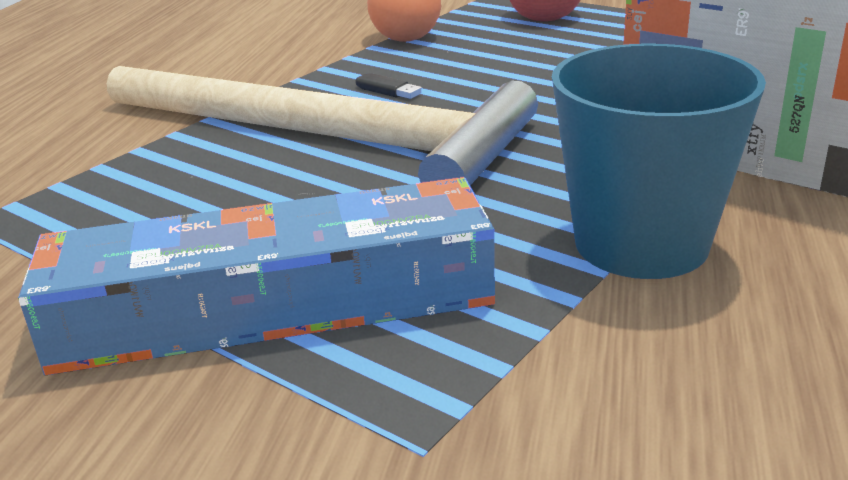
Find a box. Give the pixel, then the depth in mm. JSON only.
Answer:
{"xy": [256, 274], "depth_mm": 343}

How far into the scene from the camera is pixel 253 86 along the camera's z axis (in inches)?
21.46

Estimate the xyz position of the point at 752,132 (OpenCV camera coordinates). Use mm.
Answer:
(169, -55, 455)

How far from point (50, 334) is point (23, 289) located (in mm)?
20

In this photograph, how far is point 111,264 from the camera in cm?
34.4

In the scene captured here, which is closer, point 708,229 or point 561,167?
point 708,229

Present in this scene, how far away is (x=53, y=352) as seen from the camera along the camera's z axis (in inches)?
13.46

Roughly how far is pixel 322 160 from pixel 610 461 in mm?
272

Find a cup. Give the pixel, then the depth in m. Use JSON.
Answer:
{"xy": [652, 161], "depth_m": 0.347}

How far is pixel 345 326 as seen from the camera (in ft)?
1.19

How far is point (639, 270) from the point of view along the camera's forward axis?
0.38 meters

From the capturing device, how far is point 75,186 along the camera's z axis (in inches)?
19.42

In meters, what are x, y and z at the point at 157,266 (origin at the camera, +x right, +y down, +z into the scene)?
(-0.102, 0.010, 0.341)

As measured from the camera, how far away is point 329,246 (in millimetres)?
348

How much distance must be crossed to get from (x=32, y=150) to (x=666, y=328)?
1.296ft

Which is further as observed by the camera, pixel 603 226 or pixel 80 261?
pixel 603 226

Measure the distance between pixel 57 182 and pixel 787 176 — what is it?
0.40 metres

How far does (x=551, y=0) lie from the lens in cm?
68.6

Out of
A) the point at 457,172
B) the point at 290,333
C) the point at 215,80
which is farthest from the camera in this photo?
the point at 215,80
